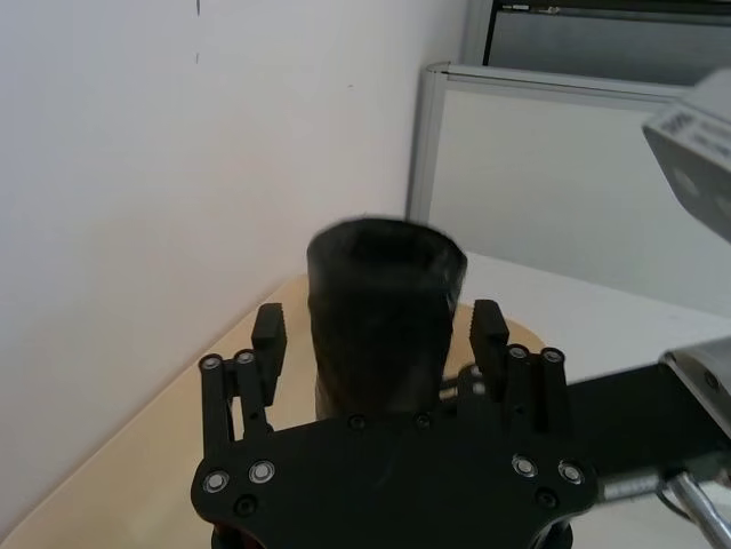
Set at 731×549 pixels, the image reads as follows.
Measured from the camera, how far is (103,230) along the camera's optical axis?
24.6 cm

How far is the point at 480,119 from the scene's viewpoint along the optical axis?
0.637 meters

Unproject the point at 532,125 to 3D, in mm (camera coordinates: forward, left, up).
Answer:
(614, -231, 207)

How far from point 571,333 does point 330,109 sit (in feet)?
1.192

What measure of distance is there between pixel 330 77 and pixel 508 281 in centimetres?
35.3

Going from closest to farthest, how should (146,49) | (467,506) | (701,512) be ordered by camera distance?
(467,506) → (701,512) → (146,49)

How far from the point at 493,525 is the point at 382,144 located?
535 mm

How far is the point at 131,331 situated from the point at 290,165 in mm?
192

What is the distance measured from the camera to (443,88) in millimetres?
633

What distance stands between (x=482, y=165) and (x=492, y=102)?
0.090 m

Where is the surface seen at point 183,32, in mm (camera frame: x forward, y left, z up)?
(256, 104, 140)

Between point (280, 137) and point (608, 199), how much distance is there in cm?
48.4

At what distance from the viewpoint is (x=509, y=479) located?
0.322 ft

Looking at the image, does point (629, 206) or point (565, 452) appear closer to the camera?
point (565, 452)

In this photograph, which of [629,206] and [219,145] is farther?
[629,206]

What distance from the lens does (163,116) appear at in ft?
0.851

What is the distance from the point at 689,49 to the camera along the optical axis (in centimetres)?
65.5

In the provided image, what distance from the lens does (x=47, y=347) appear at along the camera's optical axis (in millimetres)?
236

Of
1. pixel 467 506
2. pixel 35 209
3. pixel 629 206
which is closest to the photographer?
pixel 467 506

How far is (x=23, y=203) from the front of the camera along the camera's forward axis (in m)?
0.205

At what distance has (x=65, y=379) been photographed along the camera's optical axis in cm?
25.1

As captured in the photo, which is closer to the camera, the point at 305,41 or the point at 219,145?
the point at 219,145

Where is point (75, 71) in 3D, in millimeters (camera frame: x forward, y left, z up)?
(210, 136, 96)
